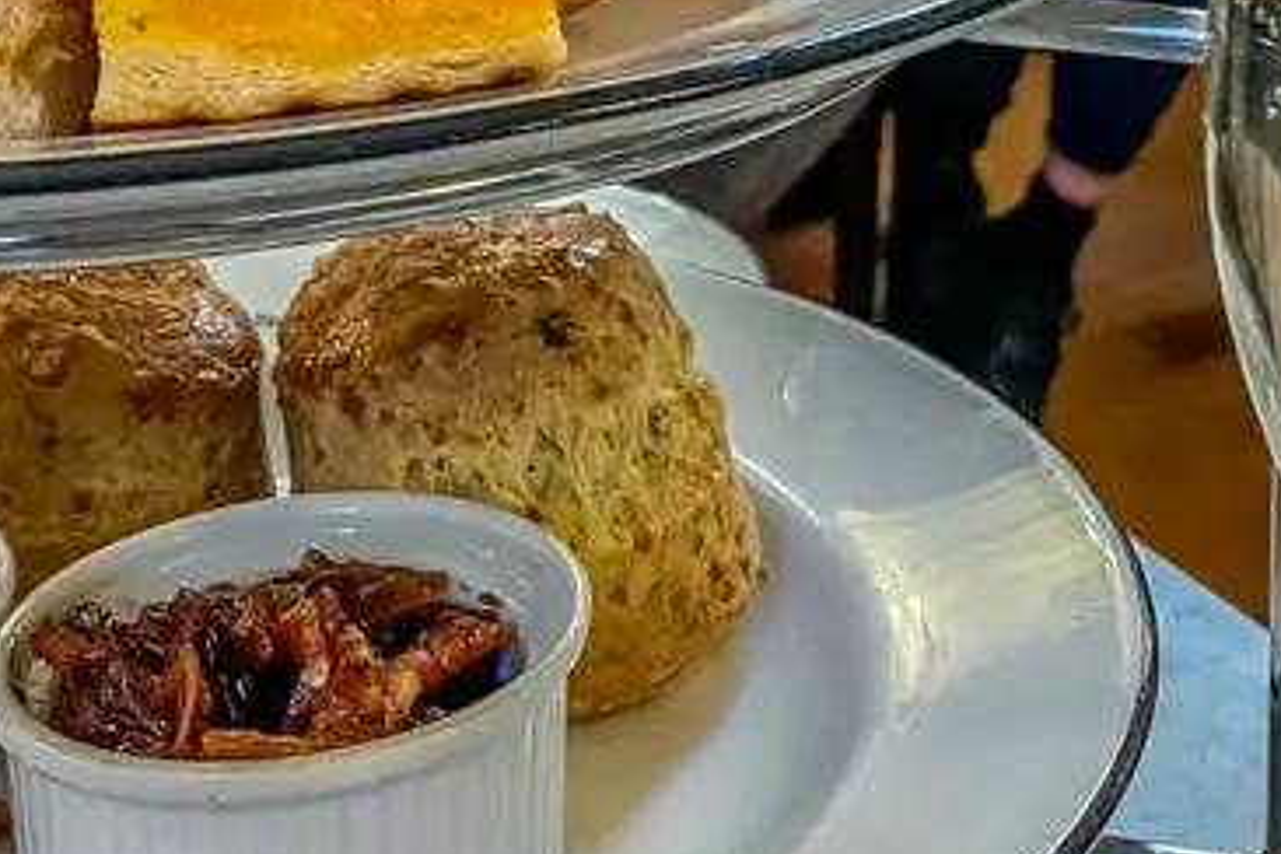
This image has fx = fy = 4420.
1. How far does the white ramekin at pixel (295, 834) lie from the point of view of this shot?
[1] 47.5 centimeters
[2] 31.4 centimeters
1
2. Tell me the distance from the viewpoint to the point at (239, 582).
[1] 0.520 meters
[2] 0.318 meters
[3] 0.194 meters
1
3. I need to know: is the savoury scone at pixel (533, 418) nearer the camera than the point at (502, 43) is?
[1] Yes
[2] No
2
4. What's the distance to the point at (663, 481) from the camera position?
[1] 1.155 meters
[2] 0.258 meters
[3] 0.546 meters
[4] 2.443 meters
3
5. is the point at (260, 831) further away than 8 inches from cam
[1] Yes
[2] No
1
